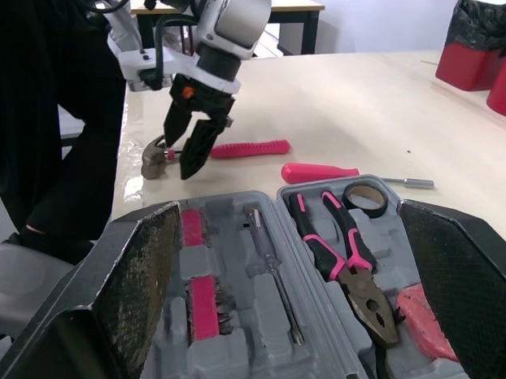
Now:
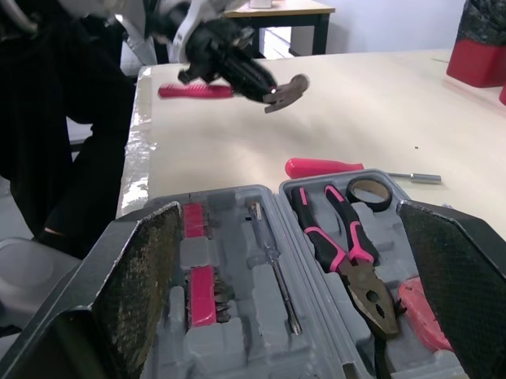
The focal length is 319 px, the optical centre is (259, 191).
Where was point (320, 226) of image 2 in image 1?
[318, 233]
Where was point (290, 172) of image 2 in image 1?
[286, 178]
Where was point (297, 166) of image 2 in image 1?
[293, 171]
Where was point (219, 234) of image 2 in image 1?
[218, 242]
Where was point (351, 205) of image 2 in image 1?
[348, 211]
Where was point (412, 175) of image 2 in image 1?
[405, 180]
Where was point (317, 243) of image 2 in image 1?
[316, 251]
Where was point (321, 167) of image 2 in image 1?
[318, 173]
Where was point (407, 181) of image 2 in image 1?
[402, 186]
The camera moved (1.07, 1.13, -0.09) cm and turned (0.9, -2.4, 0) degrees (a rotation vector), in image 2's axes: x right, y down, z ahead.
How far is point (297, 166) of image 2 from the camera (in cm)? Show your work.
Same point in image 1: (293, 171)
Lens distortion: small
With the camera's turn undone = (293, 171) rotated by (-0.9, 2.4, 0) degrees = (307, 176)
Shift in x = 307 - 297 = 10 px
Pixels from centre = 307 - 259 = 48 px
Depth = (focal length * move right - pixels from centre * move ahead) / shift = (319 * 1.07 - 48 * (-0.09)) / 10 = (341.33 - (-4.32)) / 10 = 345.65 / 10 = 34.6 cm
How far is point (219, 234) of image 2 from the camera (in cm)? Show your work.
Same point in image 1: (218, 242)
Lens distortion: small
With the camera's turn undone = (218, 242) rotated by (-0.9, 2.4, 0) degrees = (231, 247)
Shift in y = 247 - 234 = 13 px
Pixels from centre = 247 - 191 = 56 px
Depth = (focal length * move down - pixels from centre * move ahead) / shift = (319 * 1.13 - 56 * (-0.09)) / 13 = (360.47 - (-5.04)) / 13 = 365.51 / 13 = 28.1 cm
